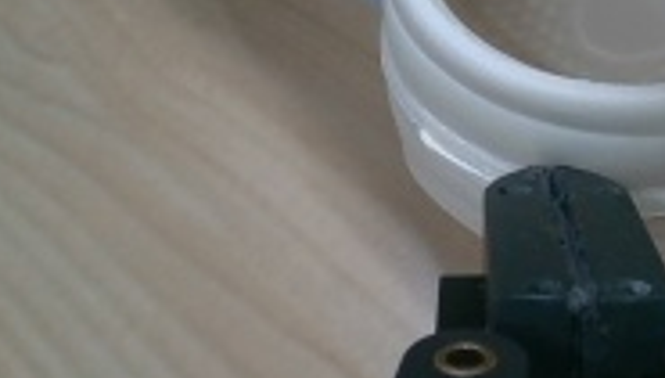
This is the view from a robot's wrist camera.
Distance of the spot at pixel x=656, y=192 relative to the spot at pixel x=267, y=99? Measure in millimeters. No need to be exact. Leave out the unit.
119
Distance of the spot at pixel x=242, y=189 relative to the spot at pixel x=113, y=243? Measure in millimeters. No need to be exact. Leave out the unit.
31
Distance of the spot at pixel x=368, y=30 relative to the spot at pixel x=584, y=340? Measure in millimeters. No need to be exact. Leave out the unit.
140
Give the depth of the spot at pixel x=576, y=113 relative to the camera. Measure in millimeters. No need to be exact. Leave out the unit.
92
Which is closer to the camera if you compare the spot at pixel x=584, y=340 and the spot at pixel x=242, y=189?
spot at pixel x=584, y=340
